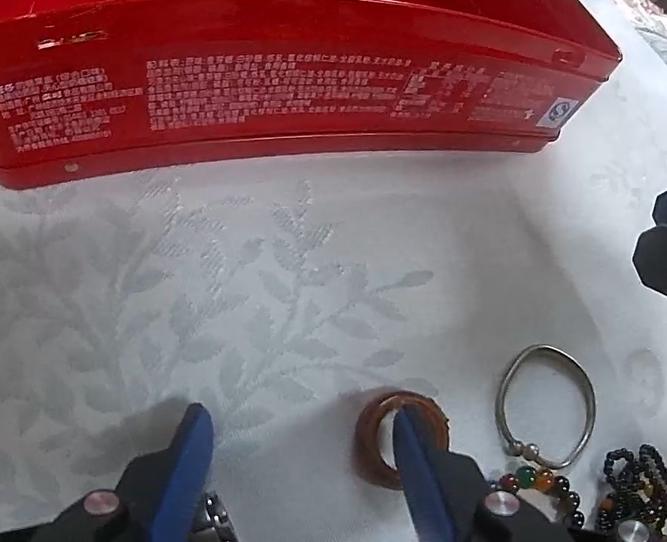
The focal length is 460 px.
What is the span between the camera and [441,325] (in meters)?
0.152

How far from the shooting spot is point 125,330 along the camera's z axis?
0.123 metres

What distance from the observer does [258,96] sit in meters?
0.133

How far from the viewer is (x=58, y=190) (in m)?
0.135

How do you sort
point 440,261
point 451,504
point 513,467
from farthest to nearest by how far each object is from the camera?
point 440,261
point 513,467
point 451,504

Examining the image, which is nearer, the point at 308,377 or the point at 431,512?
the point at 431,512

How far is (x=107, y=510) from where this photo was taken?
68 mm

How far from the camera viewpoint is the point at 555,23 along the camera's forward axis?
188 millimetres

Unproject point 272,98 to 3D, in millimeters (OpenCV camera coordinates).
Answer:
(-18, -54, 136)

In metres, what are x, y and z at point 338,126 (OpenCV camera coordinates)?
(0.002, -0.051, 0.158)

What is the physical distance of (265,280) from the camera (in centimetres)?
14.1

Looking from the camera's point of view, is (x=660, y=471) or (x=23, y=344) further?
(x=660, y=471)

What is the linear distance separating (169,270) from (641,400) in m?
0.196

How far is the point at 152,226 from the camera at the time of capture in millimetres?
139

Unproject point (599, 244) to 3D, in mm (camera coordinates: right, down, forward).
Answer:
(127, -15, 195)

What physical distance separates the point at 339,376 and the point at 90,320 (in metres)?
0.076

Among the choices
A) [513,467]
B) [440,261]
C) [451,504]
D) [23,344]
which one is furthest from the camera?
[440,261]

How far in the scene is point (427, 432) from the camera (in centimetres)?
10.2

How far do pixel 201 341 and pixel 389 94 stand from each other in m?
0.100

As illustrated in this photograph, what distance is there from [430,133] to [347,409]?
11.0 cm

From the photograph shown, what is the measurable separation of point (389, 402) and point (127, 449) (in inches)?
3.00

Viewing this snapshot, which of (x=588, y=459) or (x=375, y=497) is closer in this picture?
(x=375, y=497)

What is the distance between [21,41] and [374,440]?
14.4 centimetres
